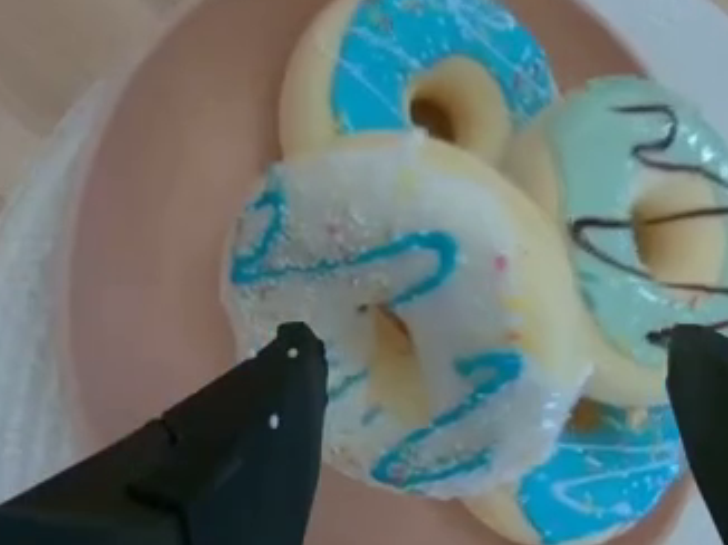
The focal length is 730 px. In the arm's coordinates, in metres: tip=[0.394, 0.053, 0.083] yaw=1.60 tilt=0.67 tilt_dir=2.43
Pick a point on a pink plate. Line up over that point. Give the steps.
Pink plate: at (139, 157)
Where the gripper would land: (399, 343)
Error right in the picture: about -0.045 m
Error up in the picture: about 0.040 m
Picture right, in the arm's axes = (cos(yaw), sin(yaw)) = (cos(1.60), sin(1.60)) = (-0.029, 1.000)
Picture up, in the arm's axes = (-sin(yaw), cos(yaw)) = (-1.000, -0.029)
Move = error right * picture right + error up * picture up = -0.045 * (-0.029, 1.000) + 0.040 * (-1.000, -0.029) = (-0.039, -0.046) m
Goal = tip + move = (0.394, 0.053) + (-0.039, -0.046) = (0.355, 0.007) m
Distance to move = sqrt((-0.039)^2 + (-0.046)^2) = 0.060 m
Lined up already (within 0.02 m)? 0.060 >= 0.02, so no
